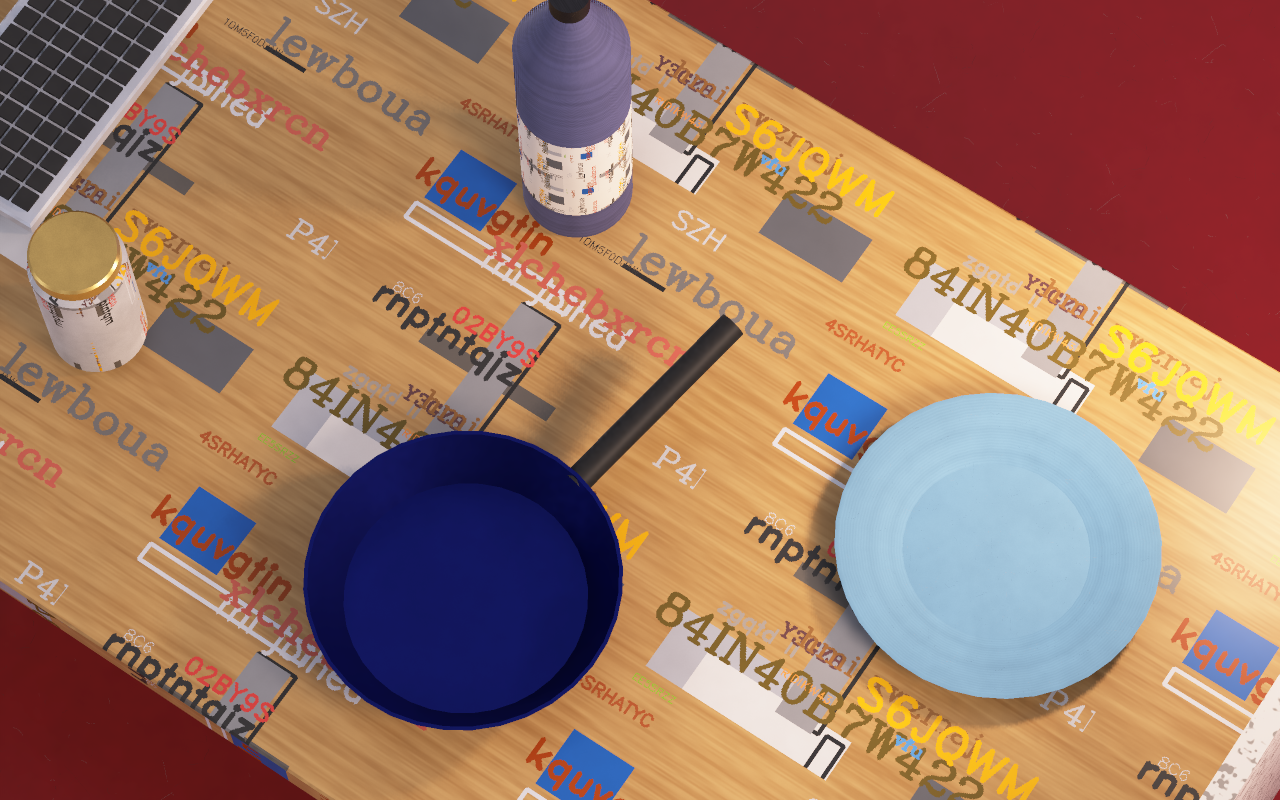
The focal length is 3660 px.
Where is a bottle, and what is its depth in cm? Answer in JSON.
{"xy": [574, 115], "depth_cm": 271.3}
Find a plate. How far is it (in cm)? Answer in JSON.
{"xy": [998, 545], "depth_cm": 279.5}
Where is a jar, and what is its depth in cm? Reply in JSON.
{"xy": [86, 291], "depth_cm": 272.9}
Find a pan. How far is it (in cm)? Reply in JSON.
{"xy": [477, 566], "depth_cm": 279.0}
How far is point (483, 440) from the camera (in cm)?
279.2
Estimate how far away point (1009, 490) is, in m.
2.813
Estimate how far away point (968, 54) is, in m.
3.745
